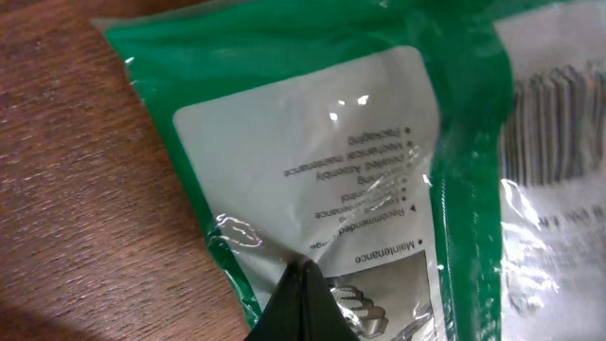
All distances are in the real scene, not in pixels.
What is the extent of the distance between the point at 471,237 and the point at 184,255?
0.315 ft

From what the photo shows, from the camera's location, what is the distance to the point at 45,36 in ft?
0.205

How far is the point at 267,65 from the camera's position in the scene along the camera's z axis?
7.9 cm

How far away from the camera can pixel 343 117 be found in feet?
0.288

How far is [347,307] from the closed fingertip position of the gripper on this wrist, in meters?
0.021

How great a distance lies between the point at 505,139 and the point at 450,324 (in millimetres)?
72

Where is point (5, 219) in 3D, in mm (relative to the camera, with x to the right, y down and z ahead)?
(-68, 11, 69)

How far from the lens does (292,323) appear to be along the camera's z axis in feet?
0.208

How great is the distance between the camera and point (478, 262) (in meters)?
0.113

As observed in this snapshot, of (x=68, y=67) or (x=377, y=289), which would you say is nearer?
(x=68, y=67)

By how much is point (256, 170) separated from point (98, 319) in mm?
58

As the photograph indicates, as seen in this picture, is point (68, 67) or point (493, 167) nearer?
point (68, 67)

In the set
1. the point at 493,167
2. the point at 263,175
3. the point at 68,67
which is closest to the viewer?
the point at 68,67

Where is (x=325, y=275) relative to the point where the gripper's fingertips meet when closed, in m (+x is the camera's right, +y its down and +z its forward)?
(0.008, -0.001, 0.002)

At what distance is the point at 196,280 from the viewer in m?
0.087

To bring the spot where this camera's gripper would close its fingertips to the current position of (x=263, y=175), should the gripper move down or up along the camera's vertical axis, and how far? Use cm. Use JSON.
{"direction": "up", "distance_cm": 3.3}

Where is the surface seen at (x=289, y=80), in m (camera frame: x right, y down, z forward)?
(-0.004, -0.024, 0.082)

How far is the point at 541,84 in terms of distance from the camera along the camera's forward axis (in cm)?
10.1

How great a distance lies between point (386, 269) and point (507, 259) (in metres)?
0.051

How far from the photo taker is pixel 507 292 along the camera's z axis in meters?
0.118

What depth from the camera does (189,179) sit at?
0.263 ft

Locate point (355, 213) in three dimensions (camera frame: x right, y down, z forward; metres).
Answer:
(0.016, 0.013, 0.096)

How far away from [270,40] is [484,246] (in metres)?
0.102

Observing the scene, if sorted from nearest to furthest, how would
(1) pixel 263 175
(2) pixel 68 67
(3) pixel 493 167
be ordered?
(2) pixel 68 67, (1) pixel 263 175, (3) pixel 493 167

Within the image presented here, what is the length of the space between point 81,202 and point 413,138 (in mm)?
91

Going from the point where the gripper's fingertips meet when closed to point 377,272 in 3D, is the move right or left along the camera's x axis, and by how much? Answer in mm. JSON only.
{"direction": "right", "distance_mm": 25}

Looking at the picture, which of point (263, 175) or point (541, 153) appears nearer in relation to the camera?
point (263, 175)
